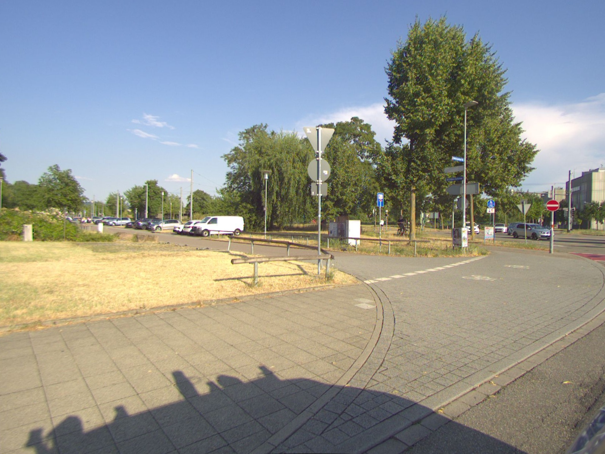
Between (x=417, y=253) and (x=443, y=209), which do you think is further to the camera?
(x=443, y=209)

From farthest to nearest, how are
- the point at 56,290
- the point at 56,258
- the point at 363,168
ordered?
1. the point at 363,168
2. the point at 56,258
3. the point at 56,290

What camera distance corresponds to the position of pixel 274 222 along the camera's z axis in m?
45.5

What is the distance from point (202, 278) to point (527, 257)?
14.1m

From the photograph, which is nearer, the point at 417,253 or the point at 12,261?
the point at 12,261

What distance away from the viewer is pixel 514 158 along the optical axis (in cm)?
2782

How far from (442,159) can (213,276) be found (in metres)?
17.1

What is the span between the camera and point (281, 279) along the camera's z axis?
27.5ft

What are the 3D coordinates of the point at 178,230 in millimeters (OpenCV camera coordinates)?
(-13176, 380, 40275)

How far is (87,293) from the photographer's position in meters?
6.36

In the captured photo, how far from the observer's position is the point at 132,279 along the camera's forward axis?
7.90 meters

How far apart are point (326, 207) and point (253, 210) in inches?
380

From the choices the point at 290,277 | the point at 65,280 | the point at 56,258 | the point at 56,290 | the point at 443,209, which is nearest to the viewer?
the point at 56,290

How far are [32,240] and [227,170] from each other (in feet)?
108

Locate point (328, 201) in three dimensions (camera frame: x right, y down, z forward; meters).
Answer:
(2.60, -2.45, 36.87)

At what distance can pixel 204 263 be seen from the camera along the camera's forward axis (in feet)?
36.3

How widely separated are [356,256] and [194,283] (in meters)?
9.60

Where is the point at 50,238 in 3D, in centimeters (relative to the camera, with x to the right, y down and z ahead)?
(-1346, 59, 2032)

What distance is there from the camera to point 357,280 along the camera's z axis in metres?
9.12

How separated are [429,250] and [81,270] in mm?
13735

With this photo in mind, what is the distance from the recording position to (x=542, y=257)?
1565 cm

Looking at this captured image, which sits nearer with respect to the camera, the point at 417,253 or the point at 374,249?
the point at 417,253

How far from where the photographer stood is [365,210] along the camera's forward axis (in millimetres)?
72933
